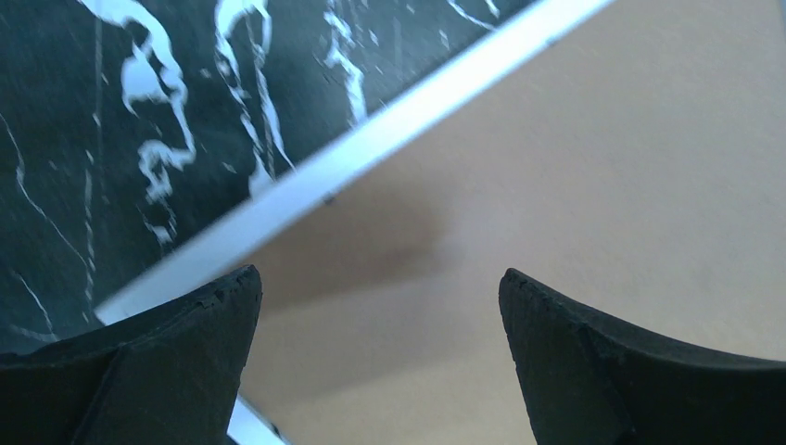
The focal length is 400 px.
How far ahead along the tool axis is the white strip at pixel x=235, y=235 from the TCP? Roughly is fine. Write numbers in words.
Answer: two centimetres
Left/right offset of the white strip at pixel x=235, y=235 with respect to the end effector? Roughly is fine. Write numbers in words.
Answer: six centimetres left
